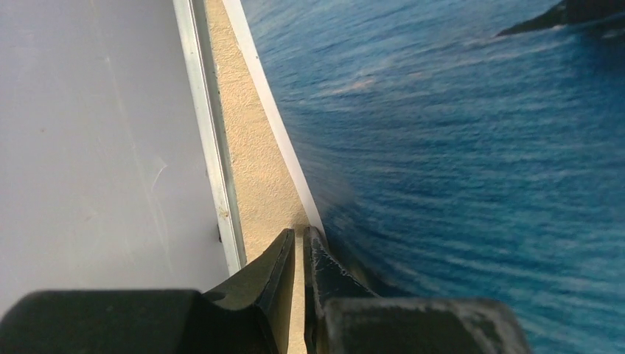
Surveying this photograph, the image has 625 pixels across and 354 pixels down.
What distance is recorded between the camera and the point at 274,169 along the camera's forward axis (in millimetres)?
142

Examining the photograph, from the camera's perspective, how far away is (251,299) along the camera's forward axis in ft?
0.223

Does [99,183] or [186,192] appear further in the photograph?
[186,192]

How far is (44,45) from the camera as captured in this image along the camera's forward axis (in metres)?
0.121

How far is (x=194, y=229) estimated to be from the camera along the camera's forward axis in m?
0.214

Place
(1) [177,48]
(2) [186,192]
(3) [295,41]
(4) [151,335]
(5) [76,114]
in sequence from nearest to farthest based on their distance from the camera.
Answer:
(4) [151,335]
(3) [295,41]
(5) [76,114]
(1) [177,48]
(2) [186,192]

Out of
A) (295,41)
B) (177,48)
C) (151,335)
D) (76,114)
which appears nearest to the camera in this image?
(151,335)

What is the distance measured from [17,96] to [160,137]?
6.5 cm

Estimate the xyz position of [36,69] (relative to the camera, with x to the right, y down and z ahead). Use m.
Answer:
(-0.107, -0.042, 0.120)

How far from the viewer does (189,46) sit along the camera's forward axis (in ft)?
0.495

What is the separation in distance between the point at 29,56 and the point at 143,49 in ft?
0.161

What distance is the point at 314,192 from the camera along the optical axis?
0.427 ft

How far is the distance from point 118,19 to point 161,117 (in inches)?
1.96

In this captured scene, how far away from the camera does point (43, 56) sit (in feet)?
0.398

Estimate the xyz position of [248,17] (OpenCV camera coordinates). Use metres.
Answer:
(-0.025, -0.060, 0.116)

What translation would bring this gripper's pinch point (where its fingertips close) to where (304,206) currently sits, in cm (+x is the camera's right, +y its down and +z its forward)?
(0.2, -1.3, -0.8)

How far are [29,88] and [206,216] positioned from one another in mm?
125

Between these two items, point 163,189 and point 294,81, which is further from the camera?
point 163,189

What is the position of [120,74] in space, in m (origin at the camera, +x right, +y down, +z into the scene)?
(-0.094, -0.051, 0.150)

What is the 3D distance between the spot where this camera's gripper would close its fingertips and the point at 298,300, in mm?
47

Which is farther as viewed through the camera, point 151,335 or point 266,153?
point 266,153

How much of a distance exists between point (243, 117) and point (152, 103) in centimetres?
6.6

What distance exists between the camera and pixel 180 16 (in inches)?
5.81

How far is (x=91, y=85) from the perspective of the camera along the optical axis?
13.9cm

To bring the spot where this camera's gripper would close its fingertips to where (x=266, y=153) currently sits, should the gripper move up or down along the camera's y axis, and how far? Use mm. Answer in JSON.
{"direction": "up", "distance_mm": 37}

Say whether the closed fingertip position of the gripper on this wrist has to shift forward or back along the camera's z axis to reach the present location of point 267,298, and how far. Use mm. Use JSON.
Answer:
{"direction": "back", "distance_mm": 78}

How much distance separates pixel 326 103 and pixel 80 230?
126 mm
